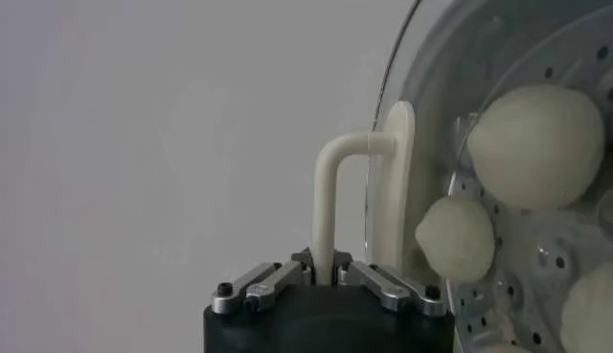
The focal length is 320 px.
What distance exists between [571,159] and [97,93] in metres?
0.54

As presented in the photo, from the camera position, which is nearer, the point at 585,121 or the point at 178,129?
the point at 585,121

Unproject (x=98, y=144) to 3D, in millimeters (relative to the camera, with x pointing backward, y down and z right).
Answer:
(-457, -49, -307)

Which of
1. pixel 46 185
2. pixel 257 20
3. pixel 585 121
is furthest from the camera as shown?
pixel 46 185

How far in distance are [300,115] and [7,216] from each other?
45.8 cm

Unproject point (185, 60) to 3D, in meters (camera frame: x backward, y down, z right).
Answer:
(-0.436, -0.162, -0.171)

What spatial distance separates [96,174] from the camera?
464mm

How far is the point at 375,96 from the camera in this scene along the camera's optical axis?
446 millimetres

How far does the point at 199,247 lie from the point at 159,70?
265 mm

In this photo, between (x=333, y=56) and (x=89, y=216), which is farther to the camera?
(x=89, y=216)

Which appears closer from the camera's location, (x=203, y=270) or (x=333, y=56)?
(x=333, y=56)

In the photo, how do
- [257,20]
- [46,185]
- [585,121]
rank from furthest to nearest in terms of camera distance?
[46,185] → [257,20] → [585,121]

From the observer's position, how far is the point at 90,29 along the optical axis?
17.16 inches

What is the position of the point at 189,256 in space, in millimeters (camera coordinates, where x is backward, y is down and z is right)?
(-488, 122, -185)

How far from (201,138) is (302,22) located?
214 millimetres

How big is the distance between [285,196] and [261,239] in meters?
0.08

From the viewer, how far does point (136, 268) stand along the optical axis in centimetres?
48.7

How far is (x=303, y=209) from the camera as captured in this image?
0.48m

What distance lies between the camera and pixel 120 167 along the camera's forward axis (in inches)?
18.28

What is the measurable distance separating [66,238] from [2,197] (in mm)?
104

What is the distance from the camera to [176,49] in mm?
435

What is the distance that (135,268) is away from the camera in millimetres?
487

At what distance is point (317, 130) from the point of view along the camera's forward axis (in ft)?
1.49
